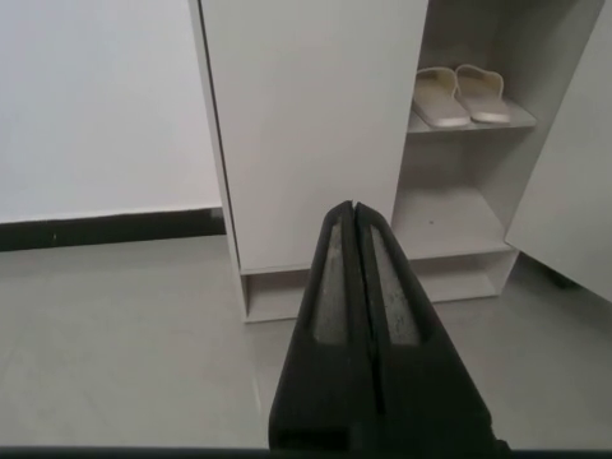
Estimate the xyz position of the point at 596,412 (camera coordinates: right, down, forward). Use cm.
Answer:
(48.7, 30.8, 67.2)

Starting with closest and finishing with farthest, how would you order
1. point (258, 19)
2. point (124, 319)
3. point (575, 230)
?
point (258, 19)
point (575, 230)
point (124, 319)

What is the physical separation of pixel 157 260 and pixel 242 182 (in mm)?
404

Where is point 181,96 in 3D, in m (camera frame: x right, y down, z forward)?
(-0.225, -0.242, 0.766)

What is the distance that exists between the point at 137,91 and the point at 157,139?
0.096 meters

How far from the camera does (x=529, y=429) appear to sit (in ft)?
2.137

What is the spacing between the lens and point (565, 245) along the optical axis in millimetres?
677

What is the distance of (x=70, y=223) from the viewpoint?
2.910 ft

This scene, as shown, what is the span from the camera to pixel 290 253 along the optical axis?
68.0 centimetres

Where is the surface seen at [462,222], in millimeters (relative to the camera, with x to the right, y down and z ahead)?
(304, -13, 798)

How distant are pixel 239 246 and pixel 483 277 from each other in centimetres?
51.7

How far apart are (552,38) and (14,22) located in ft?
2.711

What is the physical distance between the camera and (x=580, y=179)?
2.031 feet

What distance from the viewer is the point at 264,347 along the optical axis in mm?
746

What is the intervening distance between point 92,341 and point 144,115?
420mm

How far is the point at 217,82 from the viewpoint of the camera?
492 mm

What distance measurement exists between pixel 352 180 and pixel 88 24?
489mm

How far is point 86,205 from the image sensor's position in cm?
87.8

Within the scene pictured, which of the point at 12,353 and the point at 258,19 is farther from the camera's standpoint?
the point at 12,353

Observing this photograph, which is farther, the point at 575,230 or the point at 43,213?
the point at 43,213

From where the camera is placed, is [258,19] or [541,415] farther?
[541,415]

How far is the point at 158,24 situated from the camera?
688mm

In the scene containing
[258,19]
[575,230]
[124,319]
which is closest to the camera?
[258,19]
